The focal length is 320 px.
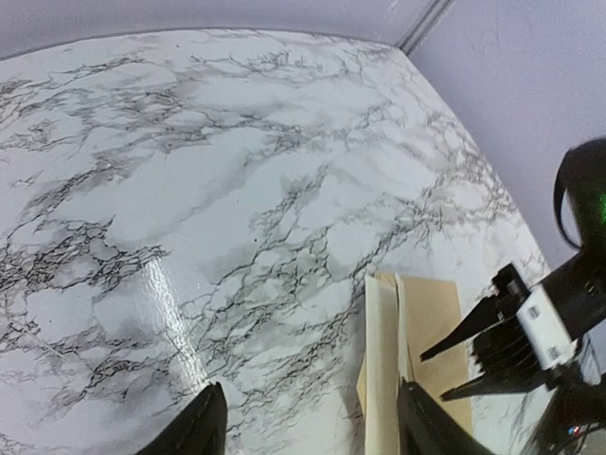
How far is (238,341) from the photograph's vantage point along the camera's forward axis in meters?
0.229

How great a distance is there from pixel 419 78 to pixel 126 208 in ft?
1.902

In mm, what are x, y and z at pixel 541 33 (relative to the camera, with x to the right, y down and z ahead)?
(431, -371, 405)

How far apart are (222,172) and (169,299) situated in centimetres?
12.8

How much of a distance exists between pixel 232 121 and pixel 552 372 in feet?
1.136

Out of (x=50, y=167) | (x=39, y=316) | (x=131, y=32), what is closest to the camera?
(x=39, y=316)

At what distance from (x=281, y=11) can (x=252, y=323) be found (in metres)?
0.483

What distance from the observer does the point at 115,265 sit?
215mm

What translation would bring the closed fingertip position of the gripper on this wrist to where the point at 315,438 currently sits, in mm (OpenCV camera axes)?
(4, 107, 123)

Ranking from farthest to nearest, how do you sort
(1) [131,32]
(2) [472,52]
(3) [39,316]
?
1. (2) [472,52]
2. (1) [131,32]
3. (3) [39,316]

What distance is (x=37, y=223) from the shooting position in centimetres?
19.8

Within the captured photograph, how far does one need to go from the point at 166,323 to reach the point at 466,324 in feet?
0.735

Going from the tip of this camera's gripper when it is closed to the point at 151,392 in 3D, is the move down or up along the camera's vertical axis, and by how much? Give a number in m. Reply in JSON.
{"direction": "down", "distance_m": 0.058}

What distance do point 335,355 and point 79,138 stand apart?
309 mm

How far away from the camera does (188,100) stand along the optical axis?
0.312 m

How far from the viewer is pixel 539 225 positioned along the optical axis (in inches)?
19.80

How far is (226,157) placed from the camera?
0.299 m

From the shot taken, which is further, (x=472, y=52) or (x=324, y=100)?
(x=472, y=52)

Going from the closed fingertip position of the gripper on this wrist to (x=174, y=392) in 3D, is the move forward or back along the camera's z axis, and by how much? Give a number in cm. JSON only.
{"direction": "forward", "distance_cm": 10.1}

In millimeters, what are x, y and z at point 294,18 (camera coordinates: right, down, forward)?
(-26, -371, 467)

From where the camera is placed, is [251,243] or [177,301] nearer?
[177,301]

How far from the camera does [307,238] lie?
294 millimetres

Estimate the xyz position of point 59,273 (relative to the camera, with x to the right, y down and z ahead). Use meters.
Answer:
(-0.191, 0.030, 0.192)

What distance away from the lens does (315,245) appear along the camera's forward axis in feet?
0.966

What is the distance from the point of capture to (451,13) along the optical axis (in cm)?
53.8

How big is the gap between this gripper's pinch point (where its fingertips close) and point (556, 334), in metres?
0.136

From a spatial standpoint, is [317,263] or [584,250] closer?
[584,250]
